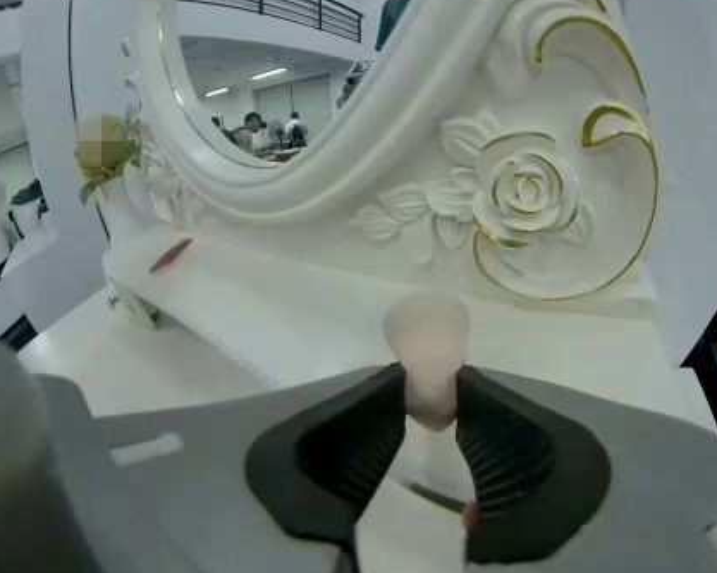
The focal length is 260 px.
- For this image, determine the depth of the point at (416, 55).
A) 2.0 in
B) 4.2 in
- B
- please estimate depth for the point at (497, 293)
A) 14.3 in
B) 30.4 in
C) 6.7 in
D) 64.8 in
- C
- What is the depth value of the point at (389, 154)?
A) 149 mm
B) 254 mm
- A
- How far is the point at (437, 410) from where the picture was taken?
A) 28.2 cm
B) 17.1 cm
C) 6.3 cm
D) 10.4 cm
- D
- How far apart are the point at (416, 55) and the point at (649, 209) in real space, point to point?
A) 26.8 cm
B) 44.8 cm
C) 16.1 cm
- C
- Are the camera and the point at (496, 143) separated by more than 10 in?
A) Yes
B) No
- B
